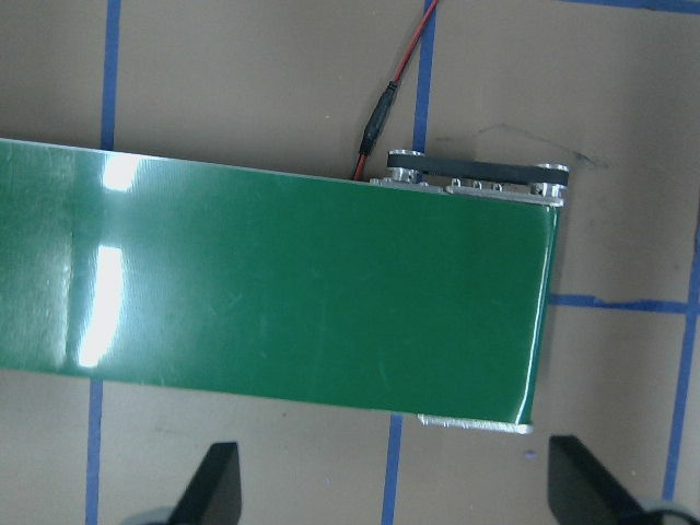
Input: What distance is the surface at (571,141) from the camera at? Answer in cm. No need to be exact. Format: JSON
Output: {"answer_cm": 41}
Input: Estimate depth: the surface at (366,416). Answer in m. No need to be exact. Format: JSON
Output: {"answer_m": 0.43}
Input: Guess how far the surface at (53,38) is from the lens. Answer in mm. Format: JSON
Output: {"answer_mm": 391}
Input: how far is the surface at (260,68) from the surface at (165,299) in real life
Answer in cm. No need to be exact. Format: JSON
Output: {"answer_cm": 19}
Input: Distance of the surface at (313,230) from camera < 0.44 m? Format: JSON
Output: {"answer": true}
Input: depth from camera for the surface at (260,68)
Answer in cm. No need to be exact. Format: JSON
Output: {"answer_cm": 40}
